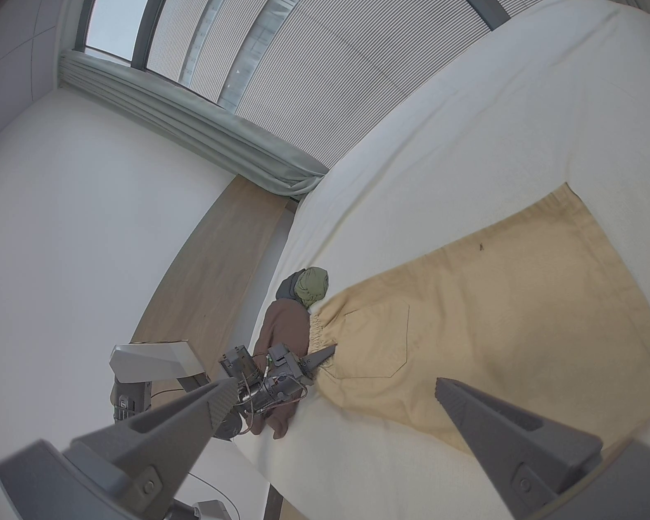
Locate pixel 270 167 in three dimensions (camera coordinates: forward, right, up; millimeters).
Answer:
(1266, -340, 579)

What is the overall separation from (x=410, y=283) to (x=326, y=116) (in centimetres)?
123.0

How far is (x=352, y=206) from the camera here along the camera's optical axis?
0.679m

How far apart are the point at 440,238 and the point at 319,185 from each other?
1.108m

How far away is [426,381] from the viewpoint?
20.9cm

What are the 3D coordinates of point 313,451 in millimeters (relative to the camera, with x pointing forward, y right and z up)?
(298, -24, -341)

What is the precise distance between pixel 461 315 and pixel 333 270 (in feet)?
1.244

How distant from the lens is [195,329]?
0.839m

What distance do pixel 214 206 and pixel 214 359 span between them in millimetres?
831

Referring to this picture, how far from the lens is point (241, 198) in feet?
4.172

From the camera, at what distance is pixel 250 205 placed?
1.287 metres

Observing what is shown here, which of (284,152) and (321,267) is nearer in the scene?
(321,267)

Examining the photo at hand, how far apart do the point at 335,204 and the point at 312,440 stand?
2.500ft

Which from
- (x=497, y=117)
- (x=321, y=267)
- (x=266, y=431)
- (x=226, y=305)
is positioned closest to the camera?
(x=497, y=117)

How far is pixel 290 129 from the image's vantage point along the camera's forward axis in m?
1.225

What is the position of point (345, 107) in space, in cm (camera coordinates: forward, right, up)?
(108.9, 11.1, 88.2)

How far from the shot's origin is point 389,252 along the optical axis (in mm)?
414

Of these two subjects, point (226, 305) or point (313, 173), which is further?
point (313, 173)

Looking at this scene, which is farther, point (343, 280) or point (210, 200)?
point (210, 200)

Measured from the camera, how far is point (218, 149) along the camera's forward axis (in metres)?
1.179

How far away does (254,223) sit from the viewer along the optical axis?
1.247 metres

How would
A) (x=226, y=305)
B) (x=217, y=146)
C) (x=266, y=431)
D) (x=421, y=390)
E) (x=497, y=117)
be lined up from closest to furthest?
(x=421, y=390) < (x=497, y=117) < (x=266, y=431) < (x=226, y=305) < (x=217, y=146)

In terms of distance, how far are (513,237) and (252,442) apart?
76.8cm
